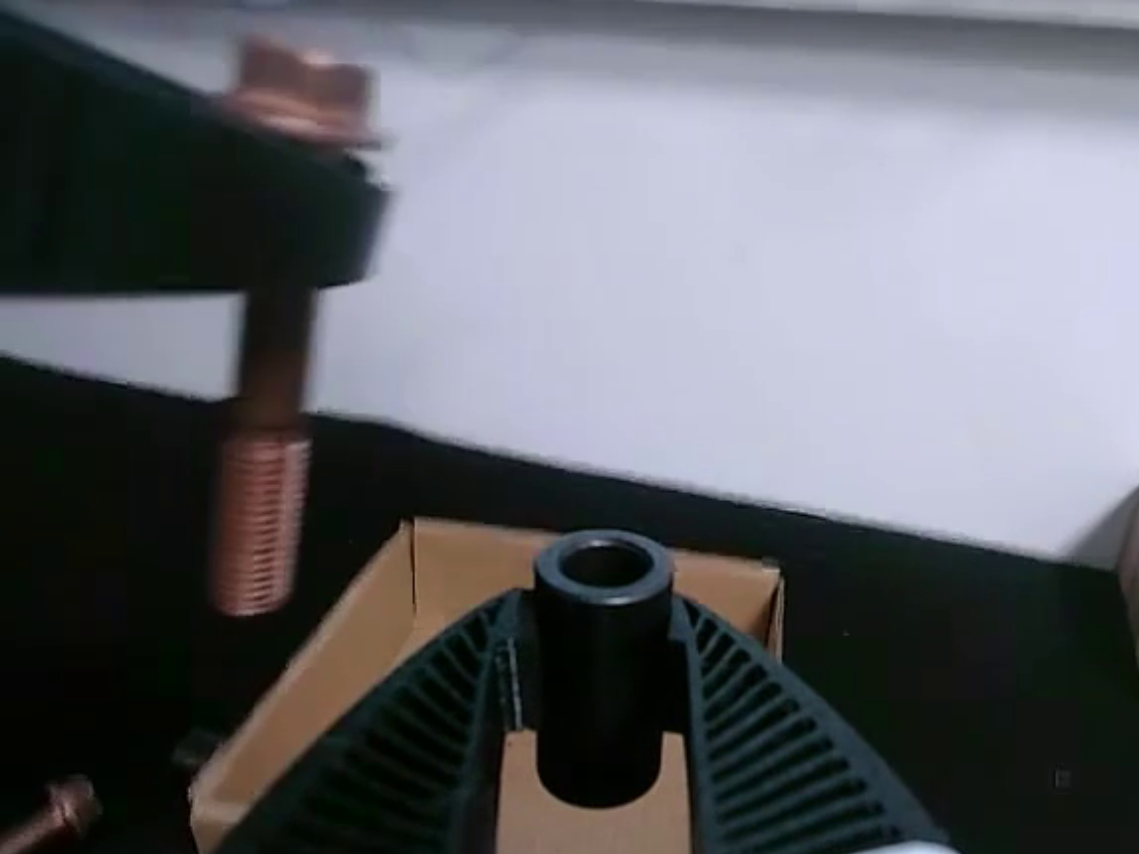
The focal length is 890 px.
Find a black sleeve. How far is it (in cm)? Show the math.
Location: (600, 686)
Opposite edges: (603, 531), (603, 807)
Size in the image = 807 − 531 = 276 px
Real size ≈ 4.1 cm
Distance from the camera = focal length × real size ÷ size in the image = 890 × 4.1 ÷ 276 = 13.2 cm
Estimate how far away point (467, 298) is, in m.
0.510
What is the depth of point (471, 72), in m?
0.456
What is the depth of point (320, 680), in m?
0.307
